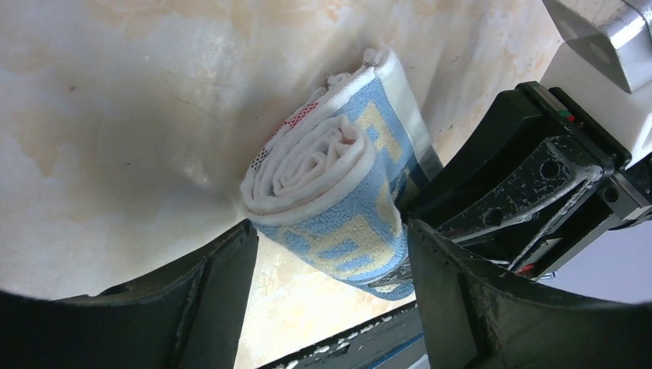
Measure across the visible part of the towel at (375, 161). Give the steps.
Actual size ≈ 9.7 cm
Endpoints: (309, 263), (415, 100)
Size in the image = √((415 − 309)² + (263 − 100)²) = 194 px
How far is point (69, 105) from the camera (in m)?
0.097
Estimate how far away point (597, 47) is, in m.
0.117
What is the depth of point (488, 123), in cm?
16.1
